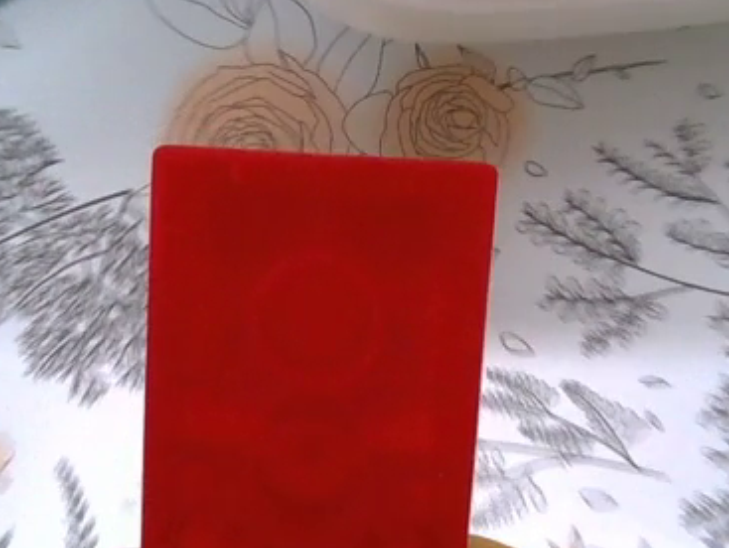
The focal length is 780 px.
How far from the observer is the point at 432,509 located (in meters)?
0.066

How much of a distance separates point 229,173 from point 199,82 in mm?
107

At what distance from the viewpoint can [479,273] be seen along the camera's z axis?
0.068 metres

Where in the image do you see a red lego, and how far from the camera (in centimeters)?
[322, 471], 6.5 centimeters

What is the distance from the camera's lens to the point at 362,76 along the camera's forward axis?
0.548 feet

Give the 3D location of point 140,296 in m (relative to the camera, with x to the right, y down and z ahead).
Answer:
(-0.050, 0.005, 0.168)

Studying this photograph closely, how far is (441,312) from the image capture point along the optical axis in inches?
2.64

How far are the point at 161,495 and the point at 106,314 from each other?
4.43 inches

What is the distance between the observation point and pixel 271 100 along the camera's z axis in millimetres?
167

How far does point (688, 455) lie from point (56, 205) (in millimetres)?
146

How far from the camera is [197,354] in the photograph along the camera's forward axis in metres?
0.065

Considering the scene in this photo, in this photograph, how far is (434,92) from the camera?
0.548ft

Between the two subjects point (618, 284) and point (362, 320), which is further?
point (618, 284)

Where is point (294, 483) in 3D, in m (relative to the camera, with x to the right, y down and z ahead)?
(-0.006, 0.018, 0.065)

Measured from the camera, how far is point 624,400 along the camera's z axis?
16.7cm

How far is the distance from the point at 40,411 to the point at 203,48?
89 mm

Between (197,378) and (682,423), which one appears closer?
(197,378)
